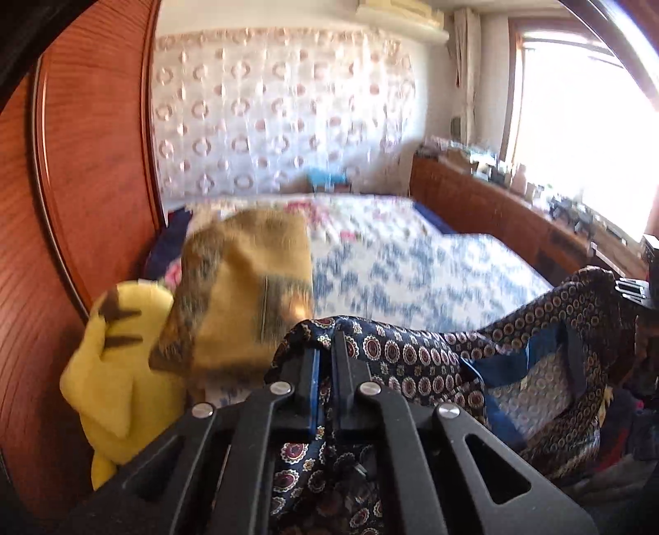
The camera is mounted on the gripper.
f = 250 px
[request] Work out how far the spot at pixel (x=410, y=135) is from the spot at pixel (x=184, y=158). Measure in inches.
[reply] 78.7
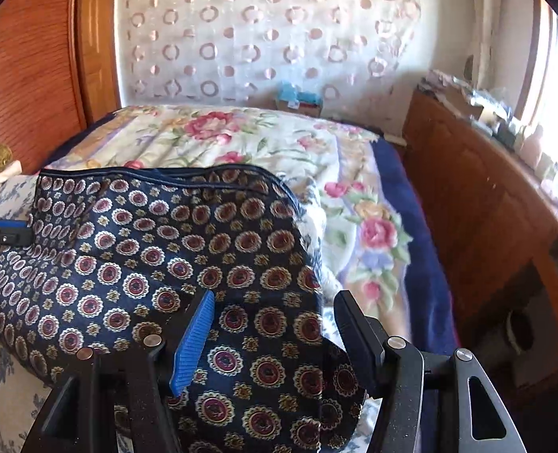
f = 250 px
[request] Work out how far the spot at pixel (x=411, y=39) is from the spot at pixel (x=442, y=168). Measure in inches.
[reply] 40.0
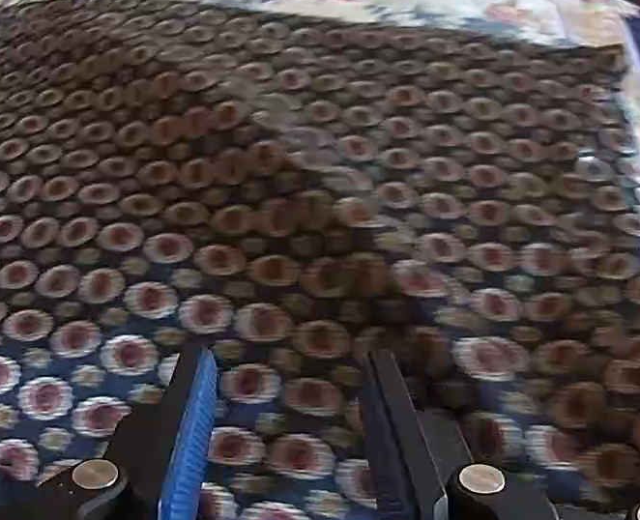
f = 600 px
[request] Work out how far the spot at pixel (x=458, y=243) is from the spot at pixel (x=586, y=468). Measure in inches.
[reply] 4.0
